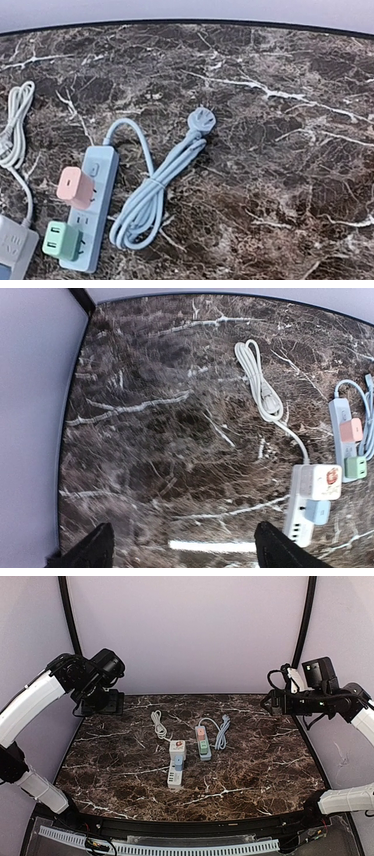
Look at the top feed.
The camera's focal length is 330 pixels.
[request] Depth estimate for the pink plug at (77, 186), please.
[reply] 0.382 meters.
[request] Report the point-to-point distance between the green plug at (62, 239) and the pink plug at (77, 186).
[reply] 0.067 meters.
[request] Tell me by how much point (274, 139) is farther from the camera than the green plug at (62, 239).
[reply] 0.099 meters.
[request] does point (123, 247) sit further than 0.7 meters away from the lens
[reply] No.
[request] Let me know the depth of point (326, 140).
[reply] 0.433 meters.
